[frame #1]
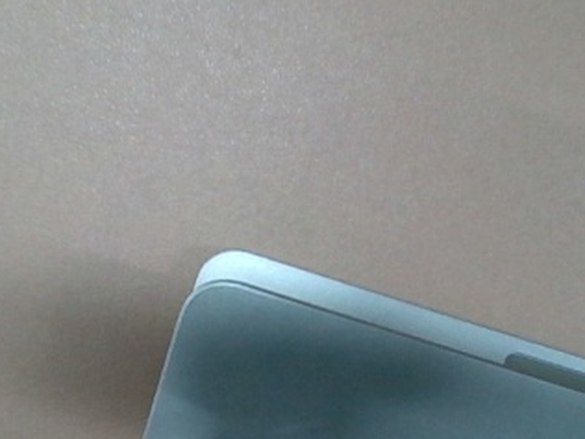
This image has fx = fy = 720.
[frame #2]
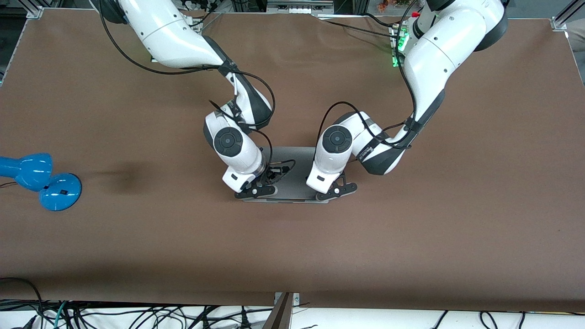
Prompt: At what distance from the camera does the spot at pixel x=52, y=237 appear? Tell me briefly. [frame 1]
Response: 188 mm or so.

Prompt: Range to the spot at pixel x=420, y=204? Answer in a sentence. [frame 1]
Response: That's 194 mm.

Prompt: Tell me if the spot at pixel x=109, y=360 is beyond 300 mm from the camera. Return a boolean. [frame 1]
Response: false

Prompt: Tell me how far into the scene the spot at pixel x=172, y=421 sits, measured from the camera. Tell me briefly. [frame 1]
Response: Maybe 184 mm.

